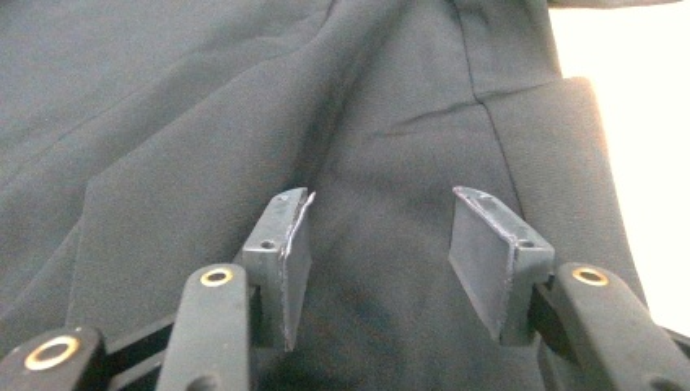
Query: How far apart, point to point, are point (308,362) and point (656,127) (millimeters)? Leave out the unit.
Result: 170
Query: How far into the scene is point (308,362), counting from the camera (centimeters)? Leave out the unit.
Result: 10.1
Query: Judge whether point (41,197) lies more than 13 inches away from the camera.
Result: No
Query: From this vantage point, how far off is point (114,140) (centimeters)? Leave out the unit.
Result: 15.1
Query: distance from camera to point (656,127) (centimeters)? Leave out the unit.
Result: 15.0
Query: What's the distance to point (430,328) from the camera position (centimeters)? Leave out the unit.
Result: 11.0
